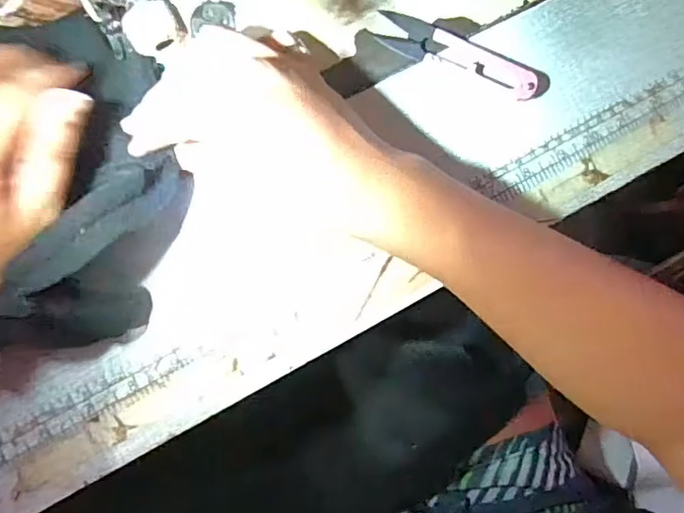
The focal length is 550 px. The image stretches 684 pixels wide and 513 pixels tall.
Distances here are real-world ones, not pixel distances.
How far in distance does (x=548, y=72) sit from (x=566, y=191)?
0.247 ft

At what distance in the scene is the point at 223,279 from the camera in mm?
331

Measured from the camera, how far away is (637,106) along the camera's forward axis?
12.68 inches

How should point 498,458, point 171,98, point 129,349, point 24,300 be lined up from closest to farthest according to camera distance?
point 24,300
point 171,98
point 129,349
point 498,458

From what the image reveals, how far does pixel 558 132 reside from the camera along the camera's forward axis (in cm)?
32.6

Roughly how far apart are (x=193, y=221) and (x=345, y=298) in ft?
0.318

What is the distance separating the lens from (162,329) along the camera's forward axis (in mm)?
334

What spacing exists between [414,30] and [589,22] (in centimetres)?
11.2

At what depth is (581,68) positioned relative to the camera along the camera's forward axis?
12.74 inches

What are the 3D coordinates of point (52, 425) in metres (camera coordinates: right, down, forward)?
(-0.154, 0.090, 0.337)

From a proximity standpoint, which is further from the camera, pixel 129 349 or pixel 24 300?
pixel 129 349

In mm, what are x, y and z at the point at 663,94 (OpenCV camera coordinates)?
(205, -103, 321)

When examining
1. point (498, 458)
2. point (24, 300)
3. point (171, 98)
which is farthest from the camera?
point (498, 458)

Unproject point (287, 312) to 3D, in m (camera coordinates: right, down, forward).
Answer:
(-0.029, 0.031, 0.331)

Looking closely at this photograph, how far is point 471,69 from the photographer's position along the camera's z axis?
320 millimetres

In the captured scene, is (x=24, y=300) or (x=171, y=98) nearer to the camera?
(x=24, y=300)

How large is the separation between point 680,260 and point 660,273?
27 mm

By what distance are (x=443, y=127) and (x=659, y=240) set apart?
0.838 m

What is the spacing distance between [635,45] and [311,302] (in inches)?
10.14

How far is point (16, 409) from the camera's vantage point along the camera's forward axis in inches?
13.27

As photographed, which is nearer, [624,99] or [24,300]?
[24,300]

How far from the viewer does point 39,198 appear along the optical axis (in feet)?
0.905

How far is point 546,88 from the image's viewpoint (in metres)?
0.323
